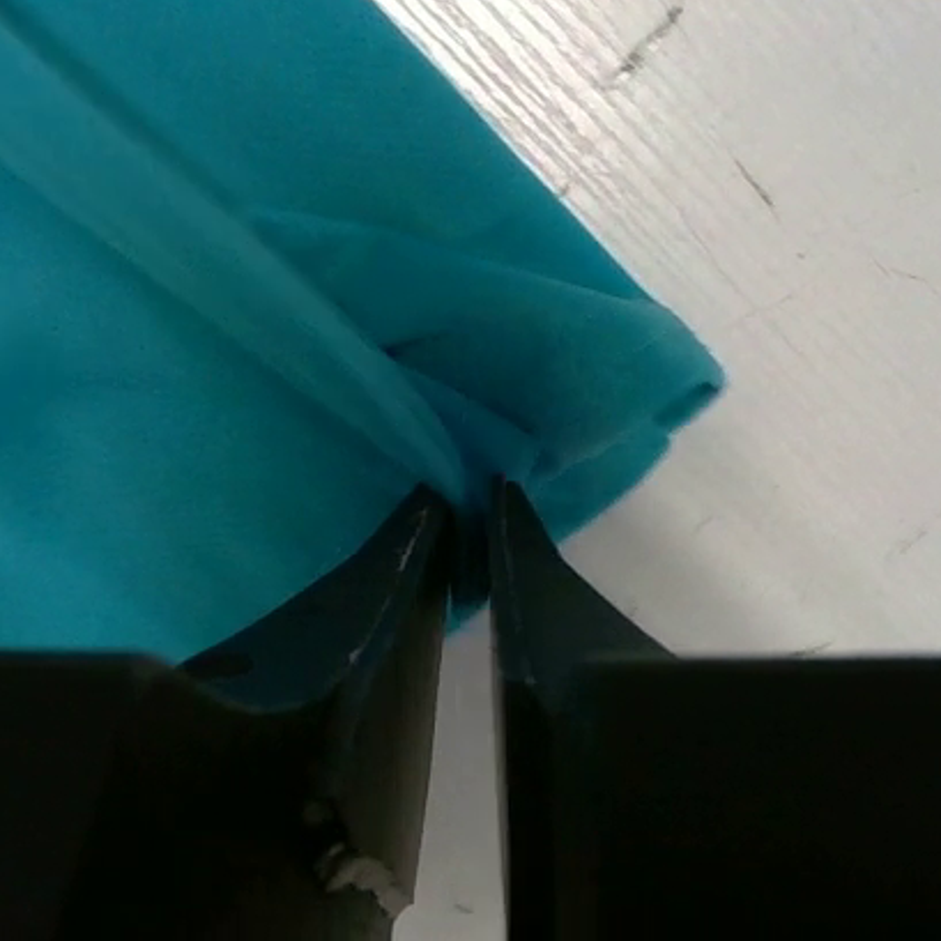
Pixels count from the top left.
<question>fingertips to the plain teal cloth t-shirt at (x=162, y=272), forward component along the gripper's pointing direction only?
A) 7 centimetres
B) 14 centimetres
C) 3 centimetres</question>
<answer>C</answer>
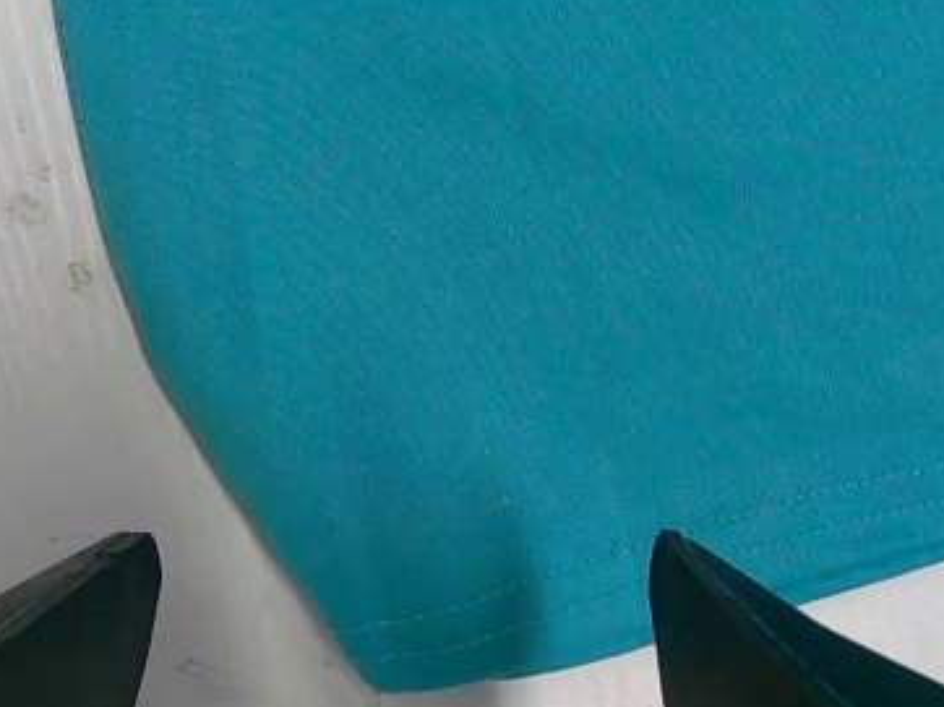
<question>fingertips to the teal cloth at (x=765, y=183), forward component along the gripper's pointing direction only?
A) 9 centimetres
B) 14 centimetres
C) 6 centimetres</question>
<answer>A</answer>
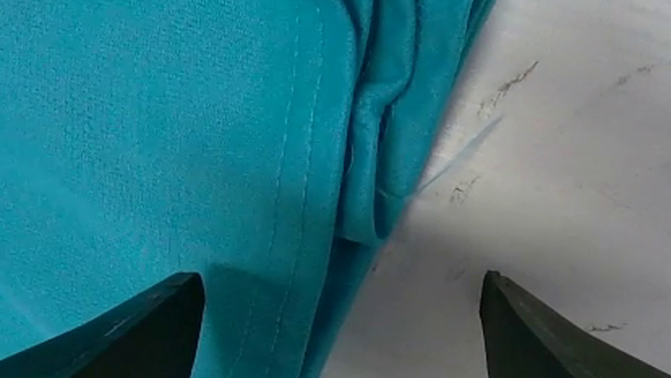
<question>fingertips to the plain teal cloth t-shirt at (x=151, y=47), forward component along the gripper's pointing direction only?
A) 6 centimetres
B) 1 centimetre
C) 4 centimetres
D) 2 centimetres</question>
<answer>C</answer>
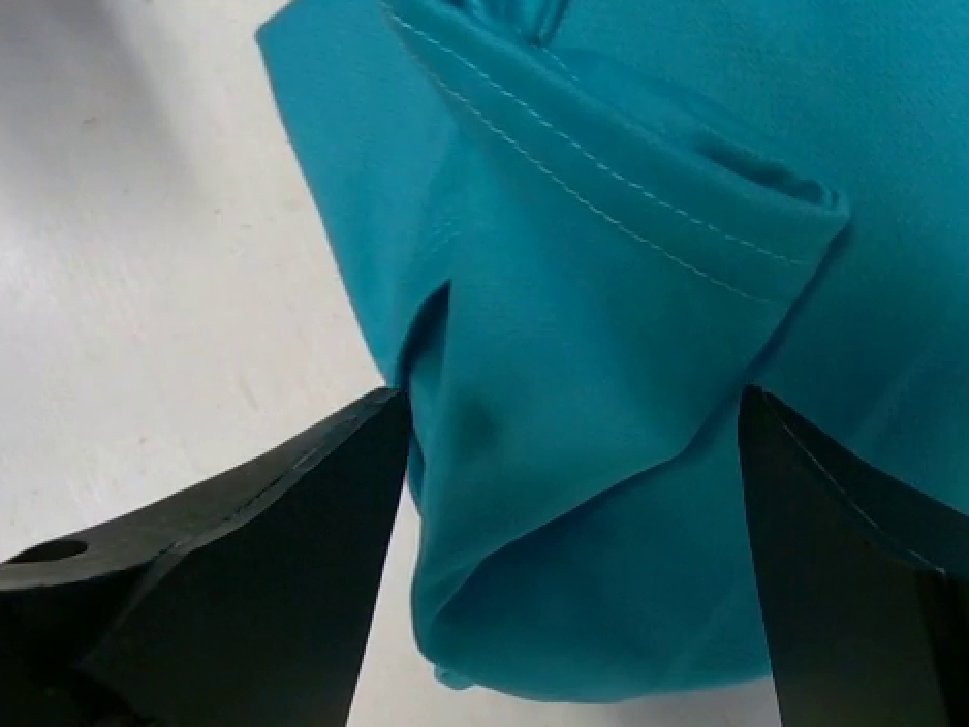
<question>fingertips to the plain teal cloth t-shirt at (x=676, y=110), forward component along the gripper's pointing direction only?
A) 20 centimetres
B) 2 centimetres
C) 4 centimetres
D) 9 centimetres</question>
<answer>C</answer>
